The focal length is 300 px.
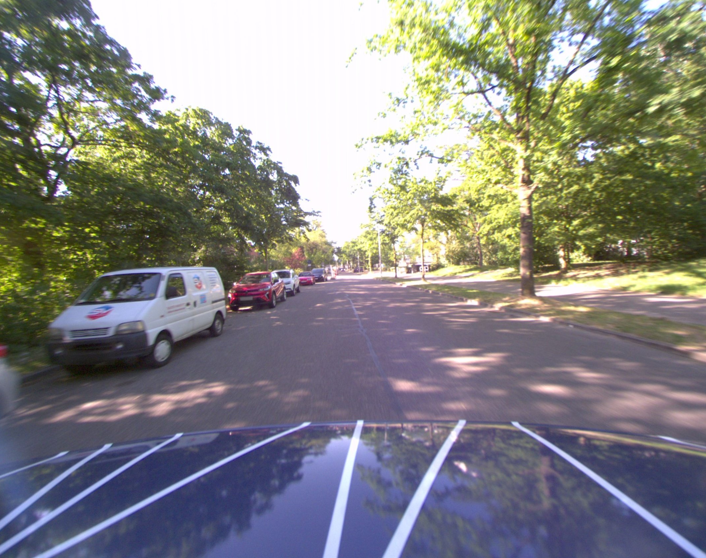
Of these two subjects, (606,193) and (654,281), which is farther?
(606,193)

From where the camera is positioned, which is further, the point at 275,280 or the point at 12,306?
the point at 275,280

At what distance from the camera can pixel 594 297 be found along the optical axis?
38.0 ft

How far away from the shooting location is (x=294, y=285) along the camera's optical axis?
713 inches

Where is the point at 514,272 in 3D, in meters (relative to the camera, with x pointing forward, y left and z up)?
(25.35, -13.76, 0.60)

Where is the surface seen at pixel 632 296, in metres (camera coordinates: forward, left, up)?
(11.15, -10.58, -0.64)

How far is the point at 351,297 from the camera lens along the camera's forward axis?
16547 millimetres

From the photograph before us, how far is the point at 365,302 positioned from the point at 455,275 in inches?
798

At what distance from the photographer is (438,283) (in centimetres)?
2373

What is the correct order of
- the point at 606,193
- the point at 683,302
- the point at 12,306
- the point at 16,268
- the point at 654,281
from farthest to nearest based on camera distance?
the point at 606,193 → the point at 654,281 → the point at 683,302 → the point at 16,268 → the point at 12,306

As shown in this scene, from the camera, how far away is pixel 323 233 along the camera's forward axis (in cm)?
6385

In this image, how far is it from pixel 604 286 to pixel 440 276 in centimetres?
1982

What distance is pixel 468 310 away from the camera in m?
11.1

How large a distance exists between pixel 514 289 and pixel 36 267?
18534 millimetres

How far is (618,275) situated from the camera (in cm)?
1543

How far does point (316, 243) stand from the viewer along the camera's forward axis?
2649 inches

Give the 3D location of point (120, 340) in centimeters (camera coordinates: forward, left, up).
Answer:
(474, 355, -93)

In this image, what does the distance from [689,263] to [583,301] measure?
966 centimetres

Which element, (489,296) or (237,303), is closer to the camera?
(237,303)

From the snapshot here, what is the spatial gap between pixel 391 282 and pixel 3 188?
81.4 ft

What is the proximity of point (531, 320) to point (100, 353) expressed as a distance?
9.45 metres

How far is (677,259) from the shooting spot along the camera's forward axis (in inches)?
607

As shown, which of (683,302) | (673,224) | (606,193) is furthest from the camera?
(673,224)
